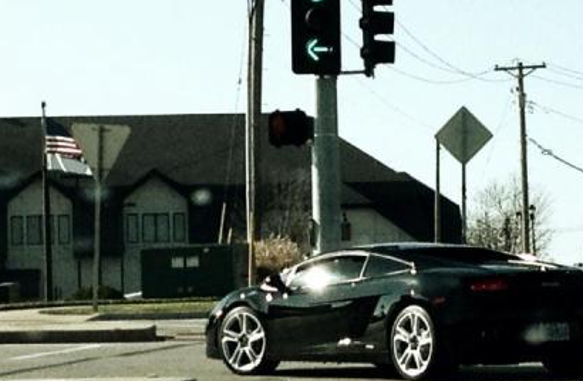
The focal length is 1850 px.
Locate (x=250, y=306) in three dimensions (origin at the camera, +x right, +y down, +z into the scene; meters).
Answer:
(-0.39, 1.12, 17.91)

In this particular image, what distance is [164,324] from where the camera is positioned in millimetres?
31407

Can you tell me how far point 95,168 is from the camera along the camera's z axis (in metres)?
28.5

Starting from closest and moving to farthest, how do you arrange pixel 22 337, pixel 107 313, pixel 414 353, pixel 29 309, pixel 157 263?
pixel 414 353 → pixel 22 337 → pixel 107 313 → pixel 29 309 → pixel 157 263

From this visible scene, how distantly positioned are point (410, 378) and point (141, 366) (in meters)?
4.37

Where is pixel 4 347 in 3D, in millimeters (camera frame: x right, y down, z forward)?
(-3823, 2097, 24631)

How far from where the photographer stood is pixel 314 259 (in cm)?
1790

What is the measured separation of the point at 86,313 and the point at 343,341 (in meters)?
19.1

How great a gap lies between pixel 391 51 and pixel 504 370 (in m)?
4.10

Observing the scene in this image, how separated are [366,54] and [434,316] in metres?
4.86

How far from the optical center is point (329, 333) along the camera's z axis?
17.1 m

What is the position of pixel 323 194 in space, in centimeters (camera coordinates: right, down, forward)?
(35, 4, 2036)

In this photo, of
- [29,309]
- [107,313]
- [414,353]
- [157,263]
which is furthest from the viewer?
[157,263]

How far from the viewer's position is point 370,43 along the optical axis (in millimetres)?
20088

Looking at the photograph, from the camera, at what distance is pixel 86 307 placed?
129ft

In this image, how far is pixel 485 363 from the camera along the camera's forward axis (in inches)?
639

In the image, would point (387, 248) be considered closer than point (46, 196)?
Yes

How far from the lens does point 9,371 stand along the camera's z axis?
63.4 ft

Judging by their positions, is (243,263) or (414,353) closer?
(414,353)

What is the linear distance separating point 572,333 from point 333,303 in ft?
7.34

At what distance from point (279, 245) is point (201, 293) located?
11.6ft

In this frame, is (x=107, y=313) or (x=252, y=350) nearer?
(x=252, y=350)

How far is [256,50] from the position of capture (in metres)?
39.6
